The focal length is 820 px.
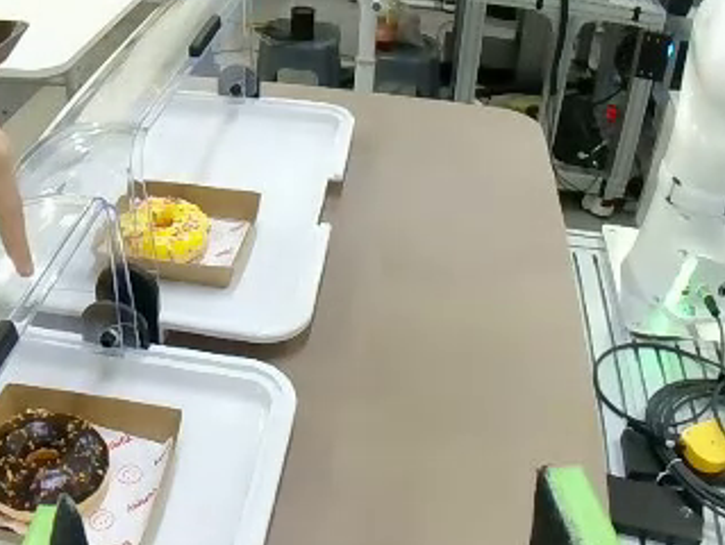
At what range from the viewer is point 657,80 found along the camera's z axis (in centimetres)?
247.7

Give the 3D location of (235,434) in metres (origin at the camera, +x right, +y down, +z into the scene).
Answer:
(-0.094, 0.123, 0.607)

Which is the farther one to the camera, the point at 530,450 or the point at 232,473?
the point at 530,450

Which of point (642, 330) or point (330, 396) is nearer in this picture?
point (330, 396)

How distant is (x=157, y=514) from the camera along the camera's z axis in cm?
54.1

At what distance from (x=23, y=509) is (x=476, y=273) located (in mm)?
490

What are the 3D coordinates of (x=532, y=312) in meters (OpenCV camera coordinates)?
(0.164, 0.038, 0.778)

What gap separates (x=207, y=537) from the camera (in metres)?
0.53

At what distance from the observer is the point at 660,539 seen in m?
0.74

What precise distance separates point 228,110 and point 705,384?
67.4cm

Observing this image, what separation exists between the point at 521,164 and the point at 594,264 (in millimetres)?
200

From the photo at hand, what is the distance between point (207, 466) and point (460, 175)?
519 millimetres

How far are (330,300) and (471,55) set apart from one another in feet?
6.11

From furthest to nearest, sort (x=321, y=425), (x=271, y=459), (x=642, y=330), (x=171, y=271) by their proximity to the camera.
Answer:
1. (x=642, y=330)
2. (x=171, y=271)
3. (x=321, y=425)
4. (x=271, y=459)

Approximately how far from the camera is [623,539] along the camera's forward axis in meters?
0.75

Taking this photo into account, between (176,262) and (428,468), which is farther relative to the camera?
(176,262)

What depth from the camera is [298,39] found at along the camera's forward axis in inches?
106.46

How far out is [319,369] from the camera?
2.248ft

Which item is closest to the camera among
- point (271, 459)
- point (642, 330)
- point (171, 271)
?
point (271, 459)

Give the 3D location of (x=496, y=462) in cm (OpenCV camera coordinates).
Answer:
(10.7, 14.6, 62.6)

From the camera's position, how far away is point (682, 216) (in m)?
0.96

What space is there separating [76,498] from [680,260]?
76.9 cm

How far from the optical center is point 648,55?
7.977ft
